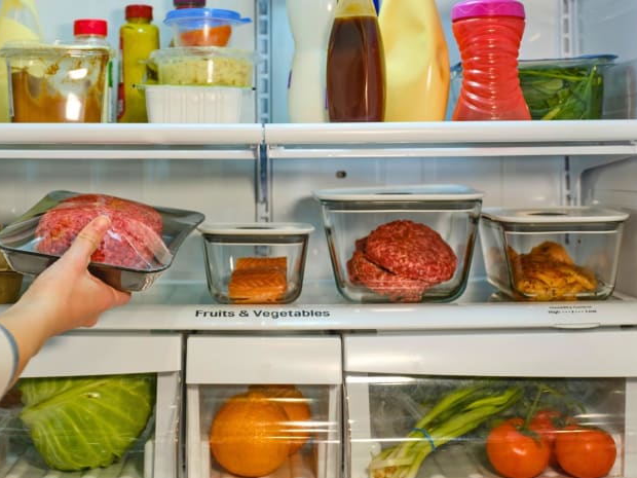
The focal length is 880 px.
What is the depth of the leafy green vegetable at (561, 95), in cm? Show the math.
Endpoints: (523, 94), (602, 90)
True size ≈ 13.2 cm
Size in pixels = √((602 − 523)² + (94 − 90)²) = 79 px
Depth = focal length × true size / size in pixels = 880 × 13.2 / 79 = 147.0 cm
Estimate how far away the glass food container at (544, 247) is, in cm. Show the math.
Endpoints: (481, 249), (620, 249)
True size ≈ 22.4 cm
Size in pixels = 620 − 481 = 139 px
Depth = focal length × true size / size in pixels = 880 × 22.4 / 139 = 141.8 cm
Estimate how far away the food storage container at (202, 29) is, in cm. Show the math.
Endpoints: (164, 21), (251, 21)
True size ≈ 14.3 cm
Size in pixels = 251 − 164 = 87 px
Depth = focal length × true size / size in pixels = 880 × 14.3 / 87 = 144.6 cm
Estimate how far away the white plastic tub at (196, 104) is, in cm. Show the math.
Endpoints: (146, 104), (243, 104)
True size ≈ 15.1 cm
Size in pixels = 243 − 146 = 97 px
Depth = focal length × true size / size in pixels = 880 × 15.1 / 97 = 137.0 cm
